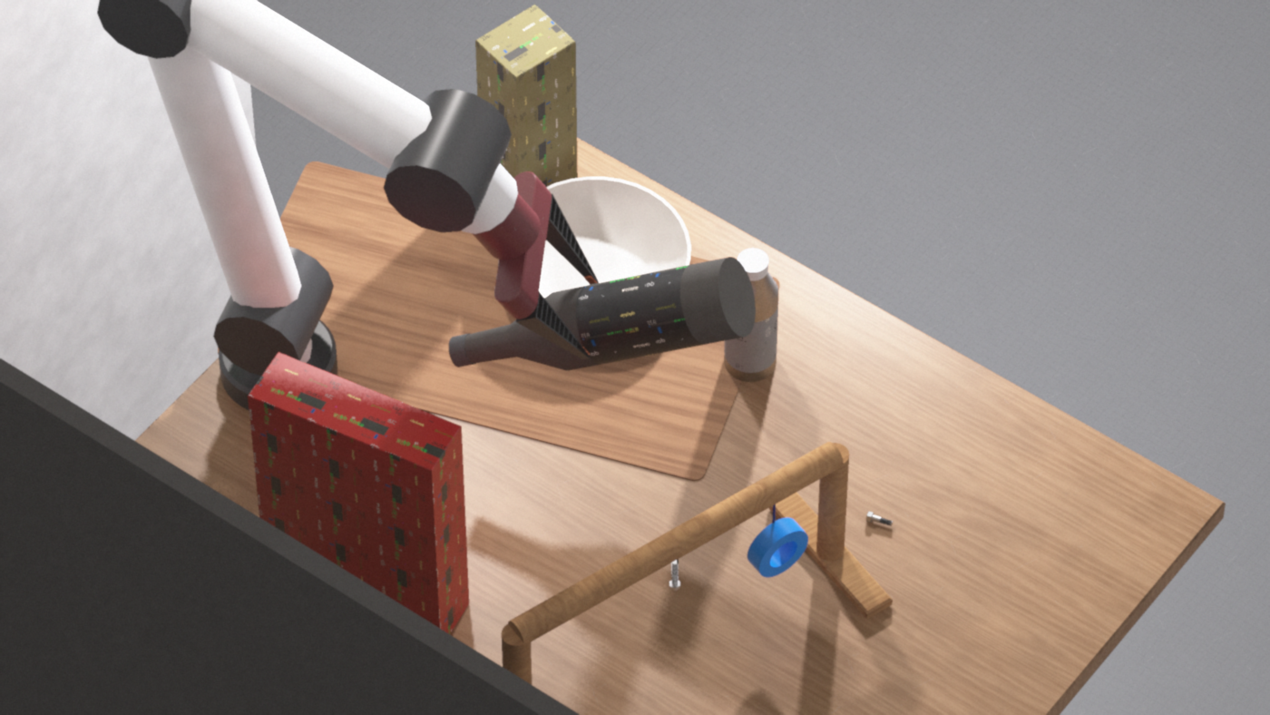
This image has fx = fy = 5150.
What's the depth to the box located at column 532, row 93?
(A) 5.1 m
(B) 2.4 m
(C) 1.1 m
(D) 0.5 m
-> A
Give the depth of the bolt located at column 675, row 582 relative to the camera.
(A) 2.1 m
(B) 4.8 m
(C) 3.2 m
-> B
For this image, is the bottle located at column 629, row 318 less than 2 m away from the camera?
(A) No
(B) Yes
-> A
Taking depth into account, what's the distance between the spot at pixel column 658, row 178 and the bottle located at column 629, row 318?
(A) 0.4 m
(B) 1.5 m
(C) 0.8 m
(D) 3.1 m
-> B
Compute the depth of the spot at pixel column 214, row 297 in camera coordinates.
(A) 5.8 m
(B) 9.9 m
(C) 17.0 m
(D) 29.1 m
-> A
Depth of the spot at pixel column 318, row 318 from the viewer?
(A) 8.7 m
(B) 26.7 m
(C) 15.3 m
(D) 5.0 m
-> D
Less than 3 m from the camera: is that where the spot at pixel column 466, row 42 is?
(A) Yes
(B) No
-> B
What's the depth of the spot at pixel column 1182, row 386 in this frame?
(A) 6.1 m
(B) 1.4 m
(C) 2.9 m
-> A
